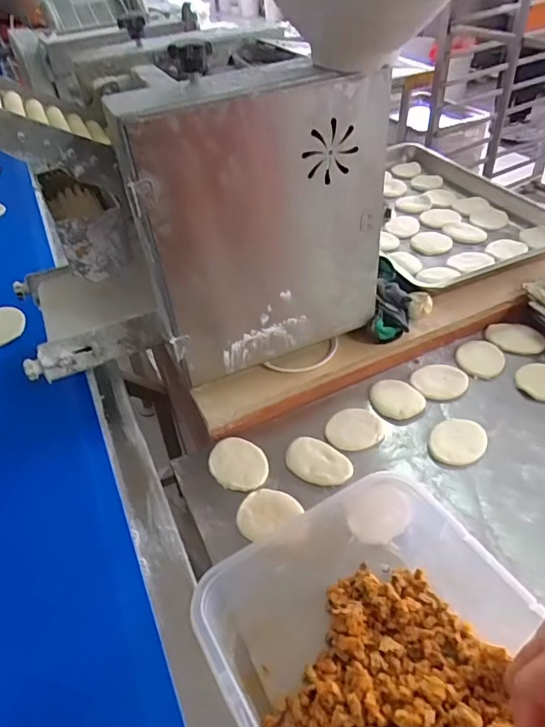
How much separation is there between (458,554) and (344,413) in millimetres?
295

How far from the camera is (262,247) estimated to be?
68.6cm

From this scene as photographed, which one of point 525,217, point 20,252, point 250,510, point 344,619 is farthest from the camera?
point 20,252

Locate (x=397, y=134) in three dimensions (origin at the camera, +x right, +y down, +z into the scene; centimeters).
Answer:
(63.4, -116.6, 259.9)

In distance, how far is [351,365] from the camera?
84.4 centimetres

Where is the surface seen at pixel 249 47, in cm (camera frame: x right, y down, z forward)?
(-3.6, -48.9, 78.8)

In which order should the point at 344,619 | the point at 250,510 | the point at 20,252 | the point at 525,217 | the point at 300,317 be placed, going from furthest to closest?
the point at 20,252
the point at 525,217
the point at 300,317
the point at 250,510
the point at 344,619

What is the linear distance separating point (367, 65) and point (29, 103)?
46.5cm

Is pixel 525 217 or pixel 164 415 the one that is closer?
pixel 525 217

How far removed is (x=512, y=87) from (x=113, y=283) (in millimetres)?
1960

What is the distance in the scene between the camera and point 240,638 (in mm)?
559

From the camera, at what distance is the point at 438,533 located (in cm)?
55.8

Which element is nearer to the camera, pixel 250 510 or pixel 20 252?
pixel 250 510

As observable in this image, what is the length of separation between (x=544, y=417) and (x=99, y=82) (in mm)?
819

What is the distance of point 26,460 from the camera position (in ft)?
2.426

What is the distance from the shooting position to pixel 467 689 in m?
0.497

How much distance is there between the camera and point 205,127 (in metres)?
0.542

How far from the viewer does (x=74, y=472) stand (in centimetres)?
72.9

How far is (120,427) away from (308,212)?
1.374ft

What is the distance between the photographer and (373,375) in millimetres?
856

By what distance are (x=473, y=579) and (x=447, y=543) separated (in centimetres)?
4.2

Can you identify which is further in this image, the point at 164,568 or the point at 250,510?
the point at 250,510

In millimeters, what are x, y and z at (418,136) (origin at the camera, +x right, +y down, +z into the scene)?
(661, -1030, 2314)
